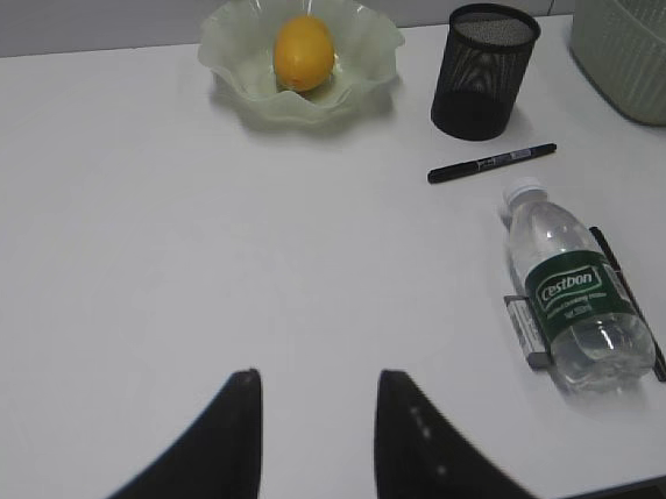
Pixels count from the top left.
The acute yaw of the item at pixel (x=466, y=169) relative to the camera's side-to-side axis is 22°.
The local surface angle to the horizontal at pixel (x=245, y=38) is 59°.
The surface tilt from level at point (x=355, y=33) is 60°.
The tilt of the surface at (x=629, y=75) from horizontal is 85°.
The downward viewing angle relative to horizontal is 48°.
